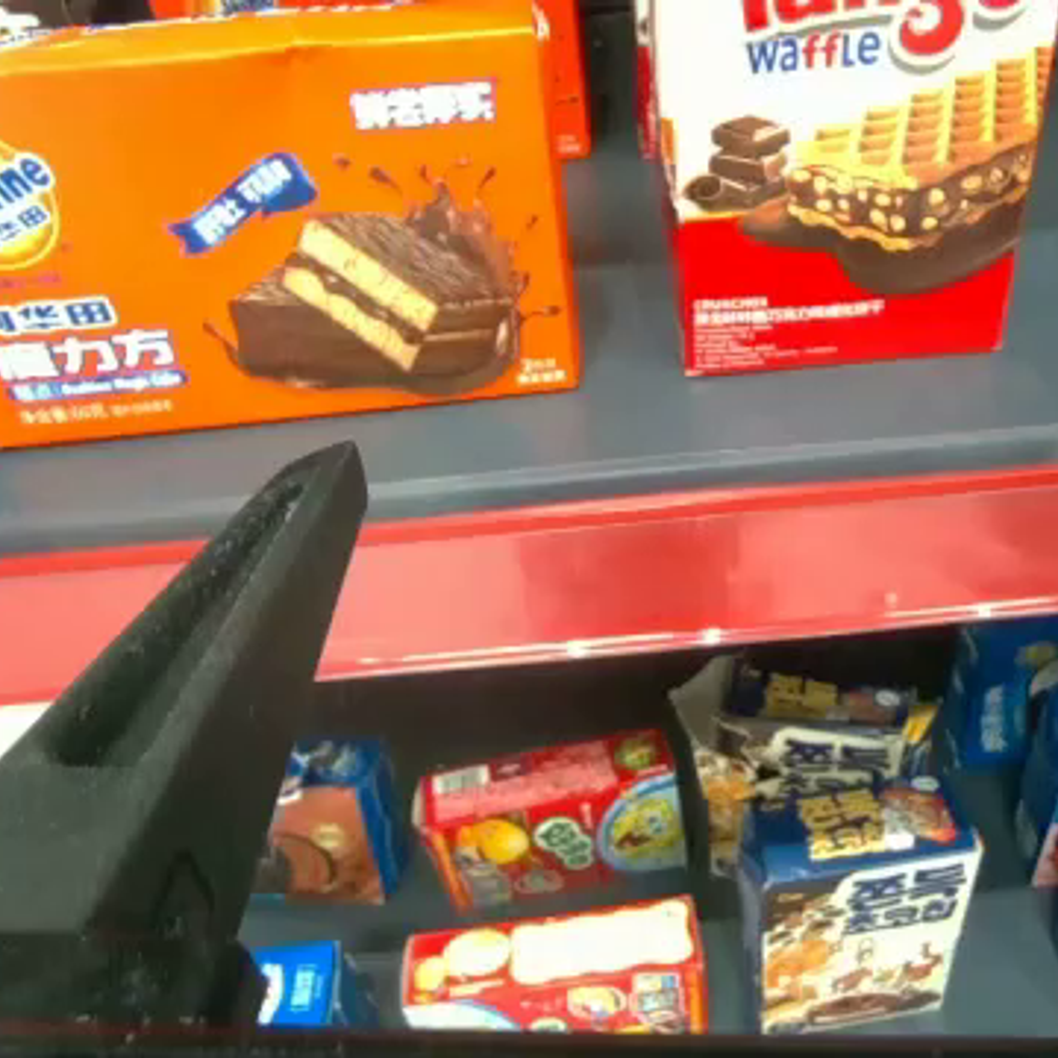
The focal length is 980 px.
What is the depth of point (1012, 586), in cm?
25.4
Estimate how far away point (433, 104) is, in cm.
23.3
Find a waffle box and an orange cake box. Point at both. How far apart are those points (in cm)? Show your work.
Waffle box: at (853, 107), depth ~ 24.5 cm
Orange cake box: at (207, 218), depth ~ 24.5 cm
Difference in the image plane ~ 16.4 cm
Depth difference = 24.5 - 24.5 = 0.0 cm
Total distance = sqrt(difference in the image plane**2 + depth difference**2) = sqrt(16.4**2 + 0.0**2) = 16.4 cm
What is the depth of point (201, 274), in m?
0.254
